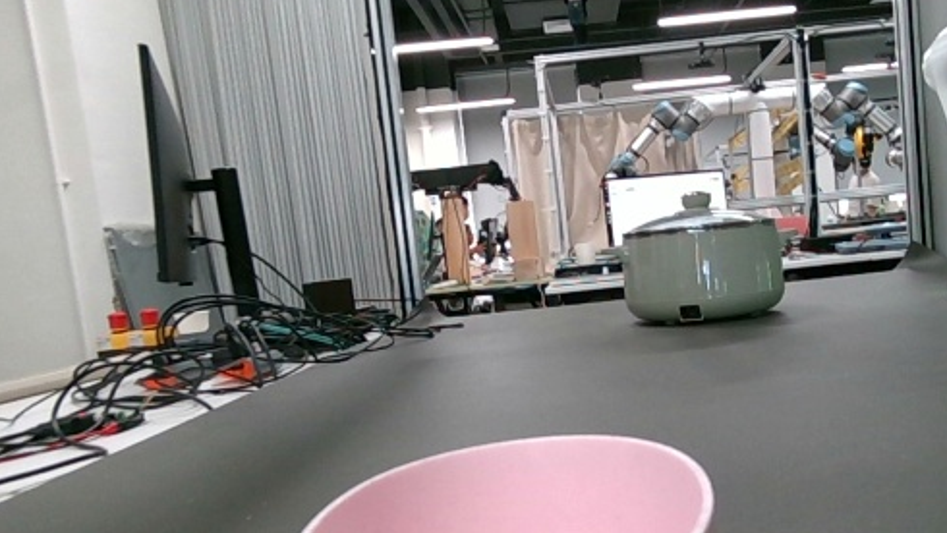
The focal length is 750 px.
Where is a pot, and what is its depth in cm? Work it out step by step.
Pixel: (698, 265)
Edge pixels: (624, 264), (780, 249)
Span in pixels = √((780 − 624)² + (264 − 249)²) = 157 px
Actual span ≈ 23.2 cm
Depth = focal length × actual span ÷ span in pixels = 750 × 23.2 ÷ 157 = 110.8 cm
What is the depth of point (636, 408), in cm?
58.5
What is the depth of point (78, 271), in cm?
232.4
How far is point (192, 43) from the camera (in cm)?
280.0
